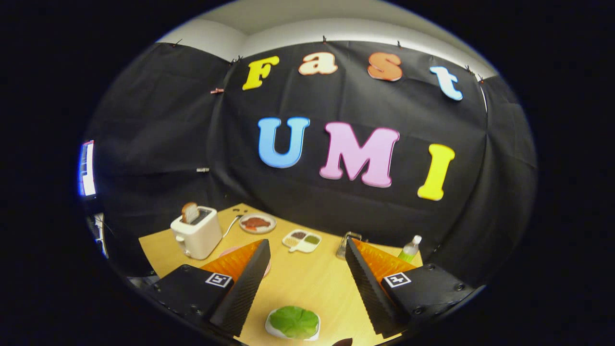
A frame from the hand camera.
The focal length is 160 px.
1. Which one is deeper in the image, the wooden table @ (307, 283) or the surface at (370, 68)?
The surface at (370, 68).
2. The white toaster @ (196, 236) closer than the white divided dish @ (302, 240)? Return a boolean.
true
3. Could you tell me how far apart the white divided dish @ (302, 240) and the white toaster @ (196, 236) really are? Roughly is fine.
44 centimeters or so.
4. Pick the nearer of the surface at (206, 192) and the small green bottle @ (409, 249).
Looks like the small green bottle @ (409, 249).
